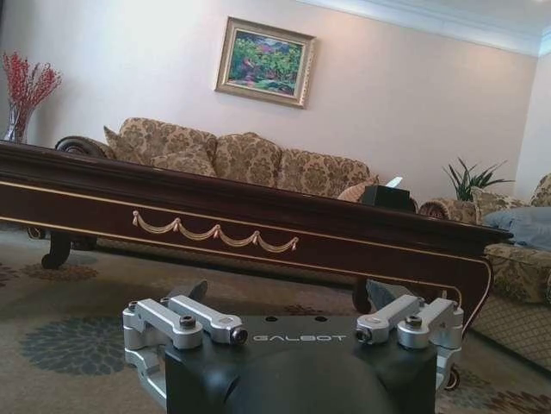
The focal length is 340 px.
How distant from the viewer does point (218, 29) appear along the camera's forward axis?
2.92m

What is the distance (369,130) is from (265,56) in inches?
45.17

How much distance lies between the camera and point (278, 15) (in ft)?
9.75

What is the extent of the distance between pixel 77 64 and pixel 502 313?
133.76 inches

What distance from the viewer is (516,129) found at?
323.9cm

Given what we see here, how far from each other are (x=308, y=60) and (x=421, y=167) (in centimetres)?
143.1

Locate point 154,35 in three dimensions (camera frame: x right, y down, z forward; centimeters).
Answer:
(-99.9, -148.2, 287.1)

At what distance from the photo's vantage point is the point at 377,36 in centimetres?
307.1

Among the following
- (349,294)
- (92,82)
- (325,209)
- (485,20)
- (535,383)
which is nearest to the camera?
(325,209)

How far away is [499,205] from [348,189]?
0.99 m

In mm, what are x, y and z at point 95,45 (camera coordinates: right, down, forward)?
(-1479, -1381, 2826)

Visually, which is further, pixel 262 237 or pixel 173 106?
pixel 173 106

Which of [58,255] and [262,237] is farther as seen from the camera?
[58,255]

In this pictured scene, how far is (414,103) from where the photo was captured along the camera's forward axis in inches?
123.11

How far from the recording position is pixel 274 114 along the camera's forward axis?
3.01 meters

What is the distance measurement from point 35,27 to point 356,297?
10.690ft

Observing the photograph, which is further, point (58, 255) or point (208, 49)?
point (208, 49)

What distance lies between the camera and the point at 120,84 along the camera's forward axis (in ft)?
9.39

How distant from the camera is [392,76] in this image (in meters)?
3.10

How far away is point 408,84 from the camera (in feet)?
10.22

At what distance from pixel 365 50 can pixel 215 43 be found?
4.430 feet

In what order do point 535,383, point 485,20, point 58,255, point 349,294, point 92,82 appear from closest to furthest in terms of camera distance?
point 535,383, point 58,255, point 349,294, point 92,82, point 485,20

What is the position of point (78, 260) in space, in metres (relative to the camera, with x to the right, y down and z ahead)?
(-1.023, 0.272, 1.783)
